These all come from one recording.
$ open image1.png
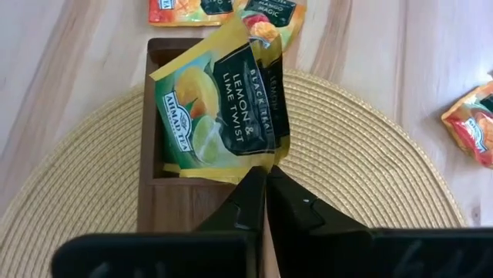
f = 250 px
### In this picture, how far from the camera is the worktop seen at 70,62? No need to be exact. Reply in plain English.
Depth: 21 centimetres.

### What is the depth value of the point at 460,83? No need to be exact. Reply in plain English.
The camera is 23 centimetres from the point at 460,83.

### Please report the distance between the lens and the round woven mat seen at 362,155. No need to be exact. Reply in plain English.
That's 21 centimetres.

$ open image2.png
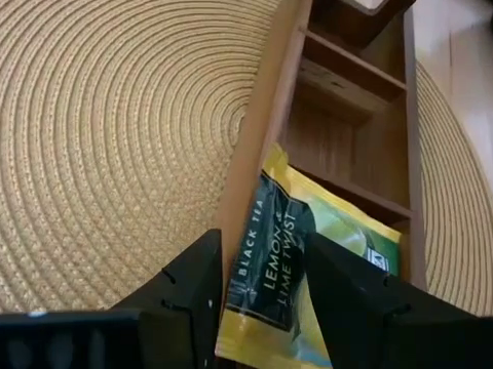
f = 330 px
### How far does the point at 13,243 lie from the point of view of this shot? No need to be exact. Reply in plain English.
The depth is 12 centimetres.

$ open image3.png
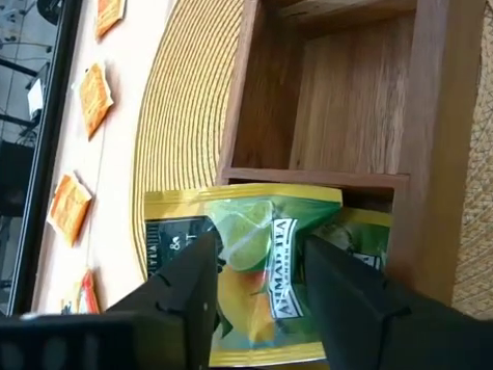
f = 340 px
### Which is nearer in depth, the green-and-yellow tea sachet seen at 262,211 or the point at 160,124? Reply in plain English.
The green-and-yellow tea sachet seen at 262,211 is nearer.

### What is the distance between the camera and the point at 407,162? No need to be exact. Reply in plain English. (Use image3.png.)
10 centimetres or so.

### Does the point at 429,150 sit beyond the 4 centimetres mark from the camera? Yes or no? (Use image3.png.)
Yes

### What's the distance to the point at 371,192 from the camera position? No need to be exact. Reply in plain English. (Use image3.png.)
About 10 centimetres from the camera.

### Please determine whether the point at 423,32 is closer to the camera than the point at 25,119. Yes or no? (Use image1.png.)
No

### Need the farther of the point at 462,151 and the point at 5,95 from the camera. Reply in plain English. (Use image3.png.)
The point at 5,95.

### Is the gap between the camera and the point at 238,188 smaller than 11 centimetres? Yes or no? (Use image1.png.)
Yes

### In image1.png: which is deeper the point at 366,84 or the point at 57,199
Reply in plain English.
That would be the point at 366,84.

